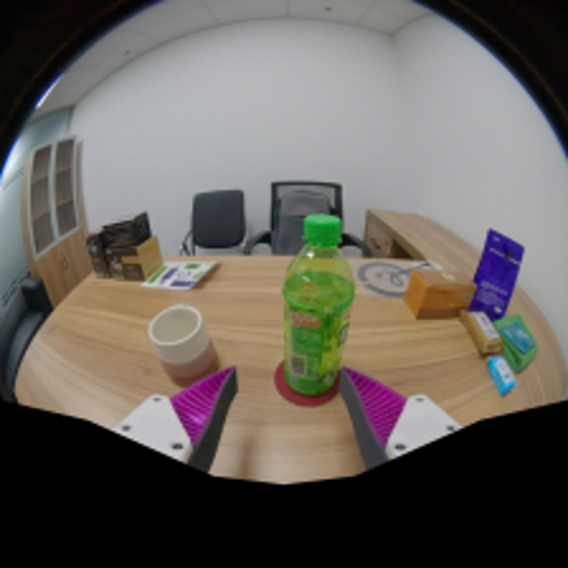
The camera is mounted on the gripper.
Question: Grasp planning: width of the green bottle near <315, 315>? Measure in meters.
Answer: approximately 0.054 meters

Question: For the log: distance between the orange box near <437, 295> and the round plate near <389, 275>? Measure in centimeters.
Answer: approximately 18.0 centimeters

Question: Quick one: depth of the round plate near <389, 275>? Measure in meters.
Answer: approximately 0.509 meters

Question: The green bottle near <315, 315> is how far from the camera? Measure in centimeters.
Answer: approximately 17.4 centimeters

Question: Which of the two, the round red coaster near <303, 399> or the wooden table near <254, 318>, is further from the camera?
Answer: the wooden table

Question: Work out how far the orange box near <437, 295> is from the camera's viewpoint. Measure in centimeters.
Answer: approximately 33.5 centimeters

